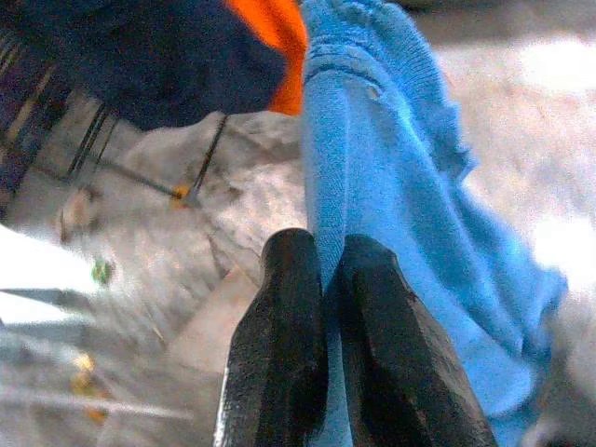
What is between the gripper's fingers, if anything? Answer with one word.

Cloth

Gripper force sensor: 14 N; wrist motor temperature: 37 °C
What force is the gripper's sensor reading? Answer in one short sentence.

The gripper force sensor reads 14 N.

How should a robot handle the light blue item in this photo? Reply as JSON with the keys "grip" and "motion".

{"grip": "firm enough that the soft material does not slip", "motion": "slow and smooth, keeping loose folds from snagging on anything nearby"}

The spot at pixel (343, 176) — depth, in metres?

0.09

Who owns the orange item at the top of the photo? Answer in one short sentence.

I can't tell who owns it from a photo.

